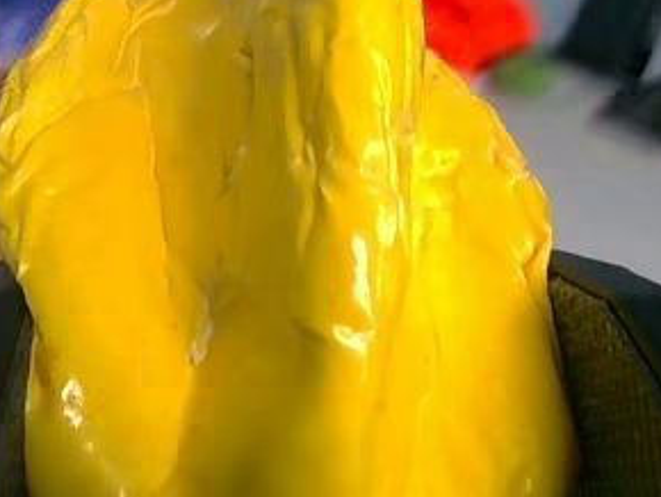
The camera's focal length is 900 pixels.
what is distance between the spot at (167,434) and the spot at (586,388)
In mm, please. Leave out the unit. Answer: 37
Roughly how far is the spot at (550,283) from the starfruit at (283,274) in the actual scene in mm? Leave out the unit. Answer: 34
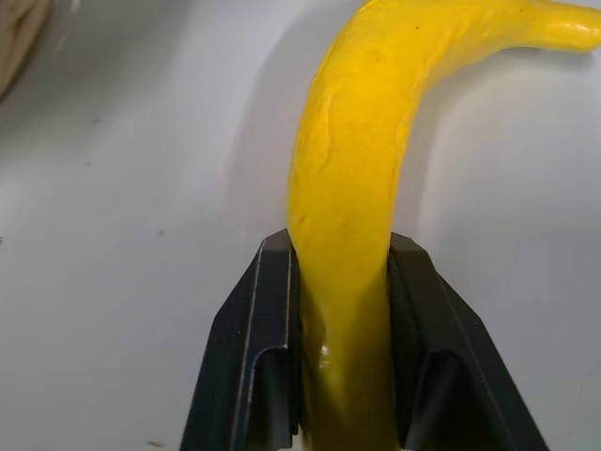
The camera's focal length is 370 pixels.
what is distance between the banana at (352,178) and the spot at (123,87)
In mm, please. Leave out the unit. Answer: 91
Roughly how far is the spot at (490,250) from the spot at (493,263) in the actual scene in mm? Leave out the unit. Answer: 4
